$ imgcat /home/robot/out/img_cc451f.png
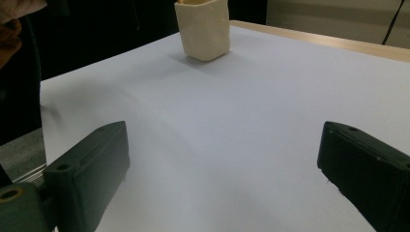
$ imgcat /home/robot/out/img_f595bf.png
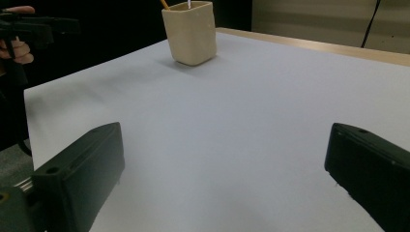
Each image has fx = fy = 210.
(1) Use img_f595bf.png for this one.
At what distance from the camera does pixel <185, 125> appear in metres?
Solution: 0.289 m
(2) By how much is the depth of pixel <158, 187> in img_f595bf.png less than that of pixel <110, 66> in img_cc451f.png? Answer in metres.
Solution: 0.287 m
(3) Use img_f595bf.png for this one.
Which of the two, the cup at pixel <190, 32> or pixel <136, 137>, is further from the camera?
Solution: The cup at pixel <190, 32>
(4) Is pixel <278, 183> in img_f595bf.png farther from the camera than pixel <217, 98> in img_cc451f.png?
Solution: No
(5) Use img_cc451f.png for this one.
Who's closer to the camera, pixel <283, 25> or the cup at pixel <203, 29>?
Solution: The cup at pixel <203, 29>
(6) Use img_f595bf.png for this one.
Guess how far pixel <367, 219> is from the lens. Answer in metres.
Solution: 0.161 m
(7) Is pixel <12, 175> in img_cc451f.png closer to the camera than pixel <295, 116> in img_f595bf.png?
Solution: No
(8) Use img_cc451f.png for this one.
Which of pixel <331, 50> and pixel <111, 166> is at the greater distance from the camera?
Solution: Pixel <331, 50>
